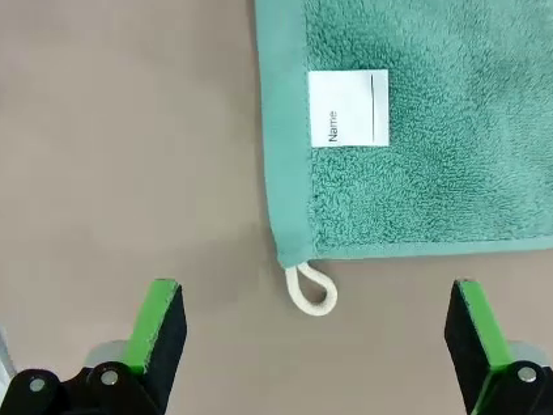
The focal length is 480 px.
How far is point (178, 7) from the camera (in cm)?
16.8
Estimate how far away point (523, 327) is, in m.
0.238
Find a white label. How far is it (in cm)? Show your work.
Pixel: (347, 109)
Edges: (308, 109), (388, 107)
Apparent span = √((388 - 308)² + (109 - 107)²) = 80 px
Actual span ≈ 3.2 cm
Distance from the camera = focal length · actual span / apparent span = 480 · 3.2 / 80 = 19.2 cm
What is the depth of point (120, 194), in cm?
19.1
